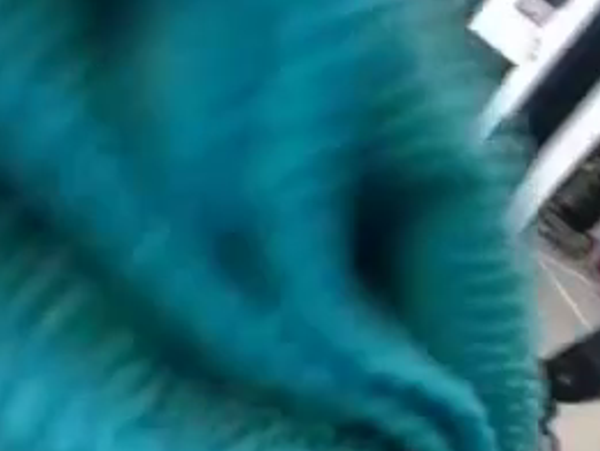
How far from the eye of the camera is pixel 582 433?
3080 mm

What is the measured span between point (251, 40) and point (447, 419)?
0.153 feet

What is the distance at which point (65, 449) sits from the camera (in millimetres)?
68

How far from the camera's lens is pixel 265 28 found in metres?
0.081

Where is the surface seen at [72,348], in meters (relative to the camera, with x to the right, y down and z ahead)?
(-0.022, 0.012, 0.073)

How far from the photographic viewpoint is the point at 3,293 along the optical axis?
0.236 ft

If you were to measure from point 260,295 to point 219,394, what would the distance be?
0.037ft

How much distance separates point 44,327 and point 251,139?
0.094 ft

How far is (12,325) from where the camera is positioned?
0.072 metres

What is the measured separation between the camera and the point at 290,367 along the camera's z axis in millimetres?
79

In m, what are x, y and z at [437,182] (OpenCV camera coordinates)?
(0.016, -0.005, 0.085)

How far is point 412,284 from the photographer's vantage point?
0.280 feet

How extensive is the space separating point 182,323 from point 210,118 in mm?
22

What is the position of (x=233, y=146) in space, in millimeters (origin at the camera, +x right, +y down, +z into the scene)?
(-7, -8, 81)

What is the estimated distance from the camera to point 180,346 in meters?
0.077

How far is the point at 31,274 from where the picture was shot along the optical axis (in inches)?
2.93

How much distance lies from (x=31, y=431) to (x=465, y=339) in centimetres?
4.7
